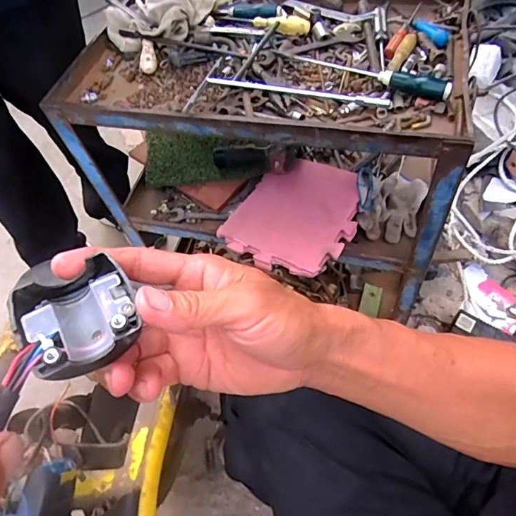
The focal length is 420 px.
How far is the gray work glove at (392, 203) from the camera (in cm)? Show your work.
Edge pixels: (394, 172), (376, 240)
True size ≈ 14.4 cm
Apparent size = √((394 - 376)² + (240 - 172)²) = 70 px
Depth = focal length × true size / apparent size = 420 × 14.4 / 70 = 86.4 cm
